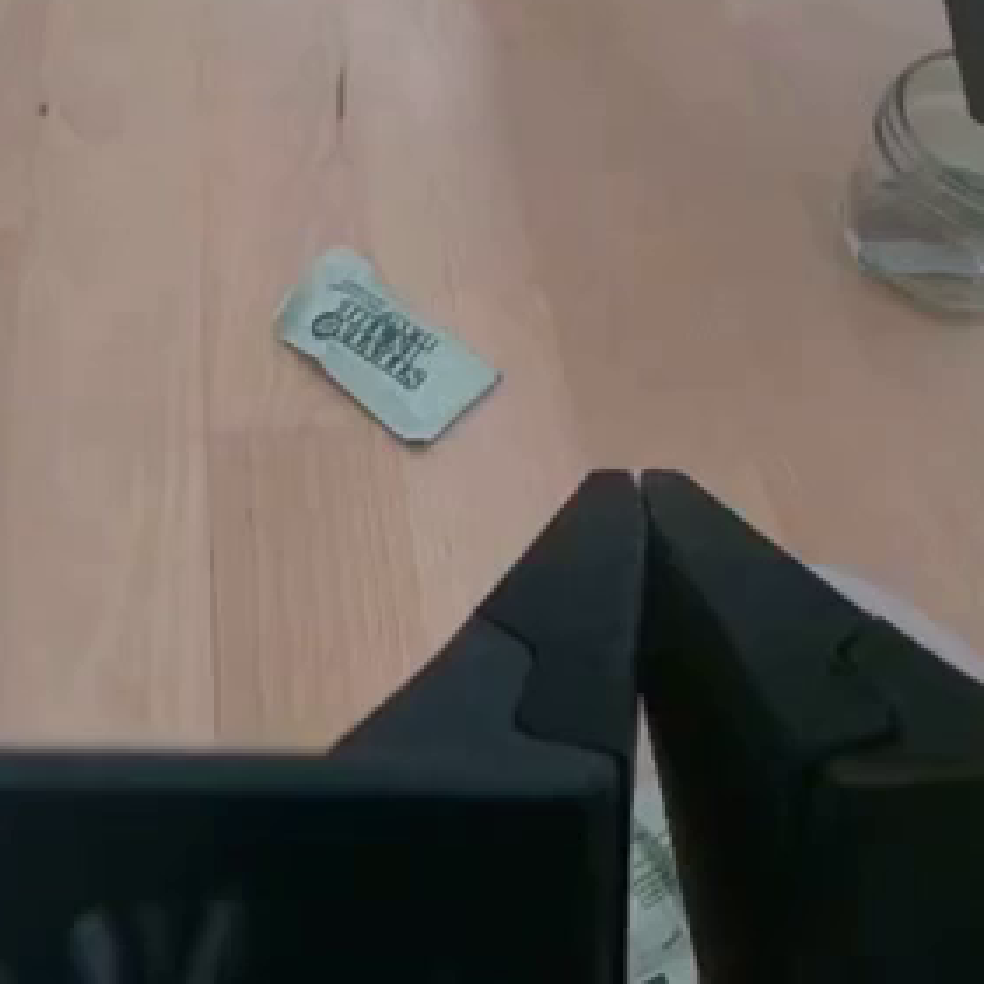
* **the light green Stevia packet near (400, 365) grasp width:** 3cm.
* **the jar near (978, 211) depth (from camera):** 32cm.
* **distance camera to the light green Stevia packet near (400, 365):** 30cm.
